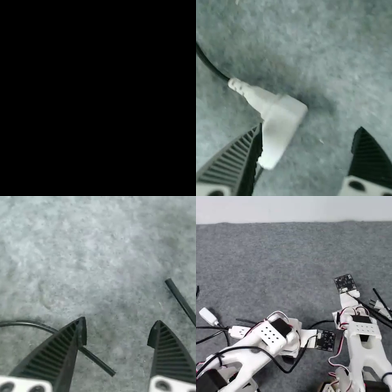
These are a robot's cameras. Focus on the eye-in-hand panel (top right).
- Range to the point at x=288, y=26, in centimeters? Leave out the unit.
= 13.8
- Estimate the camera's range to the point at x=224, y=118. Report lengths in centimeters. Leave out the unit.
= 16.3
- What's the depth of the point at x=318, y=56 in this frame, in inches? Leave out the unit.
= 5.6
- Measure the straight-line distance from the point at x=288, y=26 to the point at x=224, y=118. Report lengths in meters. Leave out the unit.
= 0.096
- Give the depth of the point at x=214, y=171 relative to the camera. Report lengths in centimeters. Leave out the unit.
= 8.2
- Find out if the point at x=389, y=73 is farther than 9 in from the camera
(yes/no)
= no
